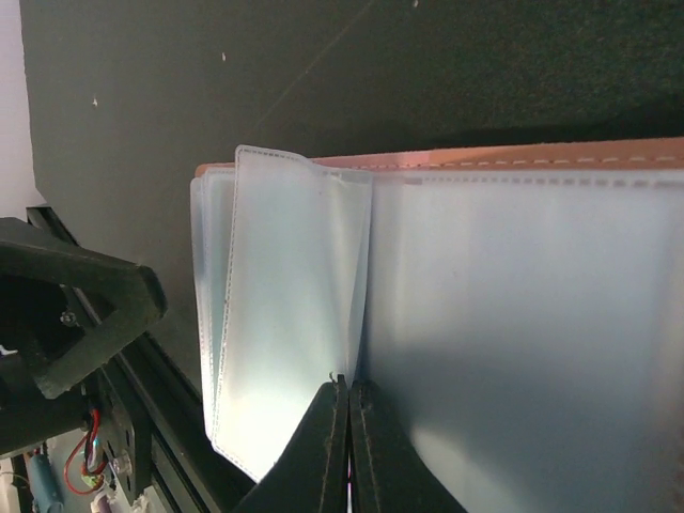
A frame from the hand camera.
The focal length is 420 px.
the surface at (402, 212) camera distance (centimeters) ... 8
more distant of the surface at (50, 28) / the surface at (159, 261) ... surface at (50, 28)
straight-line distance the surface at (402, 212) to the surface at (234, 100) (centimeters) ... 8
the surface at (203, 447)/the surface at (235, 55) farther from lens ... surface at (203, 447)
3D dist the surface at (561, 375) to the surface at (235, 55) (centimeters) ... 13
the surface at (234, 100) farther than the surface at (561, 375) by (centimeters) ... 7
